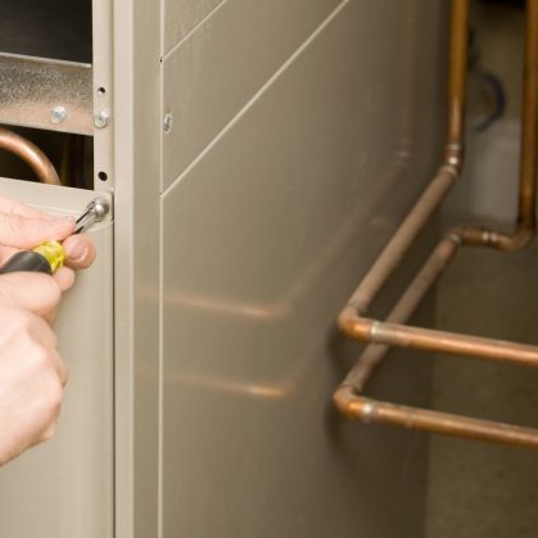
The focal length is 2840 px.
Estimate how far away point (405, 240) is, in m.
2.285
